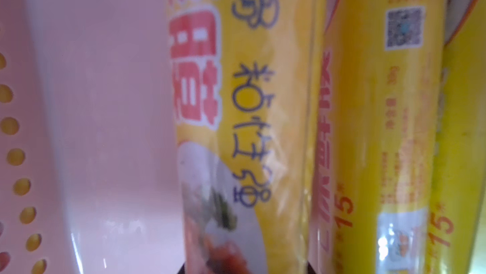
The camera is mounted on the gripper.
> Is the separation between the others at (387, 152) and the tool tip below 15 centimetres?
yes
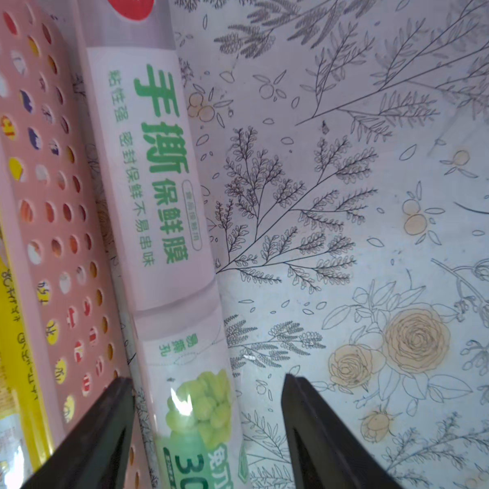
> Is the separation between the flowered cloth at (412, 212) and the tool tip below 40 centimetres?
yes
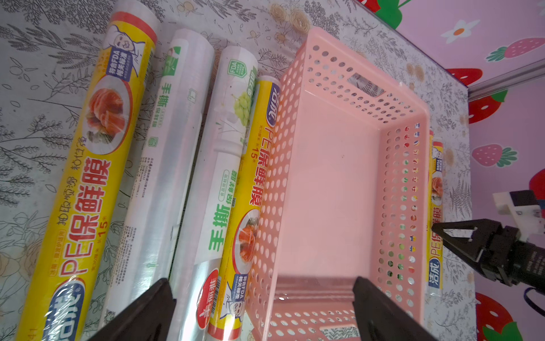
> Is the separation between the basket at (339, 177) and the tool tip below 10 centimetres?
no
